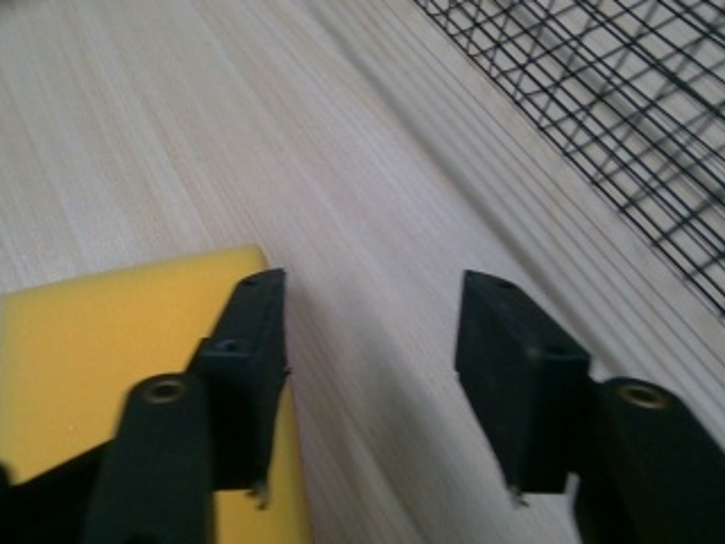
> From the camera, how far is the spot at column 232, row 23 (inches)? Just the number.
7.8
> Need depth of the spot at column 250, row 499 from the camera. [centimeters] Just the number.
10.3
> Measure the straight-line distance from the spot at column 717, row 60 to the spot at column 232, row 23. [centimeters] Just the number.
18.2
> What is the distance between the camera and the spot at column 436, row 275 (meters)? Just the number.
0.155
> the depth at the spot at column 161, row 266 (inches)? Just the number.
5.0
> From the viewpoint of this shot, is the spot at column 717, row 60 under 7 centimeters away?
No.
